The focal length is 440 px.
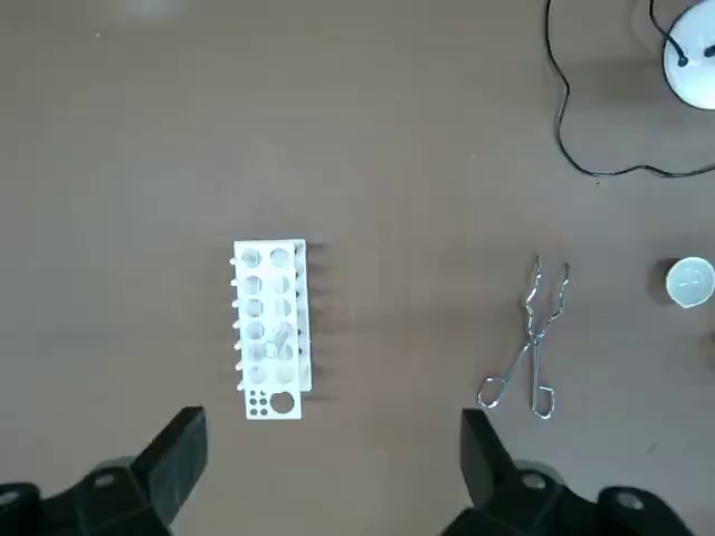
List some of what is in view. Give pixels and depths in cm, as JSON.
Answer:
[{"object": "test tube rack", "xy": [272, 328], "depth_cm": 53.0}]

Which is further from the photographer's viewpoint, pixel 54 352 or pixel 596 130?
pixel 54 352

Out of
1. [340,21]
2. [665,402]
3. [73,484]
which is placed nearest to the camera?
[340,21]

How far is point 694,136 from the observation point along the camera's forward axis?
1.898 ft

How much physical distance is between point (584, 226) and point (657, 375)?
0.804 ft

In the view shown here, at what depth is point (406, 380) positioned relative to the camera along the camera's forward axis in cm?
63.1

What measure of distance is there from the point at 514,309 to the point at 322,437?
337 mm

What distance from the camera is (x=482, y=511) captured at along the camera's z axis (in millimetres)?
80

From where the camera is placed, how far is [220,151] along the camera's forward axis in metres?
0.599

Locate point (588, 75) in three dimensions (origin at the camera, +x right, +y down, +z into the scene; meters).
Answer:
(0.305, -0.265, 0.573)

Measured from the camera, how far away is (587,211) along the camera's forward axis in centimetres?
59.5

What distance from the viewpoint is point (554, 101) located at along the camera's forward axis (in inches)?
22.77

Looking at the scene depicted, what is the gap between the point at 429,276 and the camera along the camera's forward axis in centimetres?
61.2

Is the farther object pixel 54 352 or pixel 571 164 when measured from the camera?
pixel 54 352

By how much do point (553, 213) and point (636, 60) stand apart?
0.224m

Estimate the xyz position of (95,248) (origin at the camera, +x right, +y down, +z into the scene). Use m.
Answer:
(-0.380, -0.037, 0.620)

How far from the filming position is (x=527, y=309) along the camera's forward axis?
0.613 meters

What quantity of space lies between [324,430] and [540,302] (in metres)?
0.365
